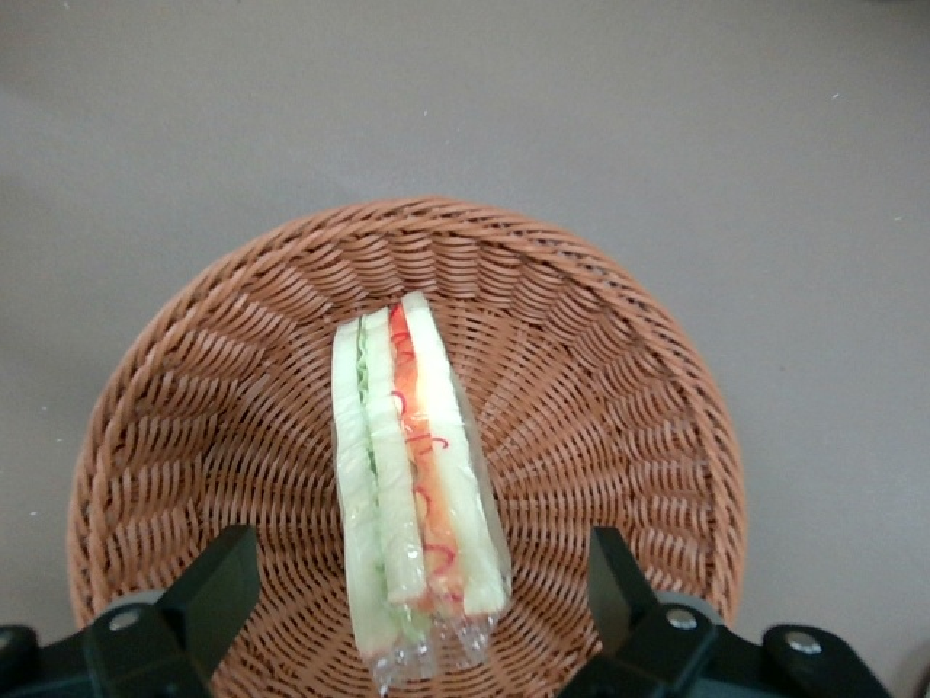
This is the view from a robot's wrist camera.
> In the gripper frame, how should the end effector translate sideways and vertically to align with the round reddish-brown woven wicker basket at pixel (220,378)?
The sideways and vertical offset from the gripper's axis to the round reddish-brown woven wicker basket at pixel (220,378) is 10.6 cm to the left and 2.4 cm up.
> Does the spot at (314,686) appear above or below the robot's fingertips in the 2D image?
In the 2D image, the spot at (314,686) is below the robot's fingertips.
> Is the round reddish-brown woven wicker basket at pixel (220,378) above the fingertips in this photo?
Yes.
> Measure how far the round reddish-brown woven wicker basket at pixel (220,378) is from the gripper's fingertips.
Straight-line range from the fingertips to the round reddish-brown woven wicker basket at pixel (220,378): 15.5 cm.
